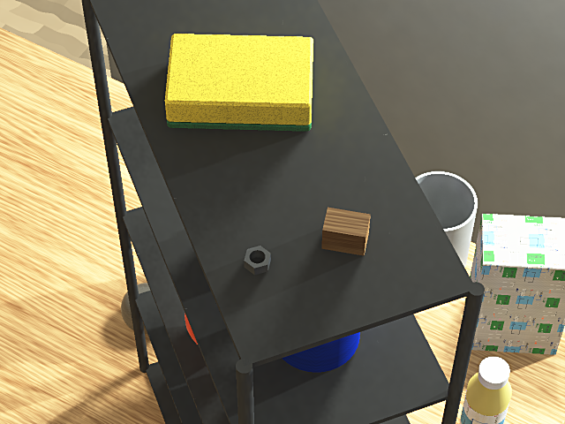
Roughly how far is the nut at 255,253 from the box at 520,283 in the actual scene (centimetres)? -> Roughly 58 centimetres.
Give the 3D distance separating the bottle at 487,394 and the block at 345,231. Give it in centimetres. -> I'd say 53 centimetres.
Is the camera closer to the block at 345,231 than to the bottle at 487,394? -> Yes
